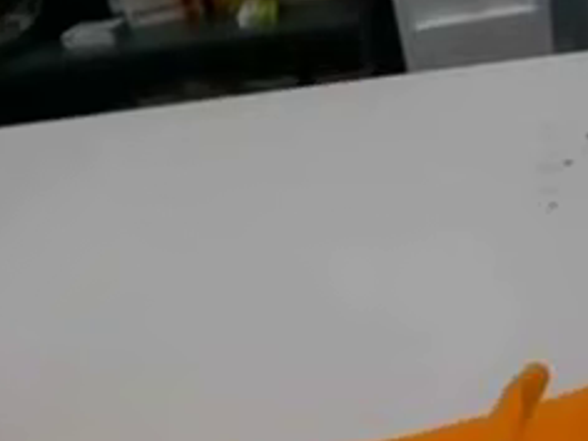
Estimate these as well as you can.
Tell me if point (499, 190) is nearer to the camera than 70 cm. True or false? True.
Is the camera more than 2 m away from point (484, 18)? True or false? False.
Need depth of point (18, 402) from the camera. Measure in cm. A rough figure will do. 43 cm.
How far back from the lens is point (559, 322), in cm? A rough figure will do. 36 cm.
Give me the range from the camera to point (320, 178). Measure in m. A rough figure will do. 0.54 m.
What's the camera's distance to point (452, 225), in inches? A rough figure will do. 18 in.
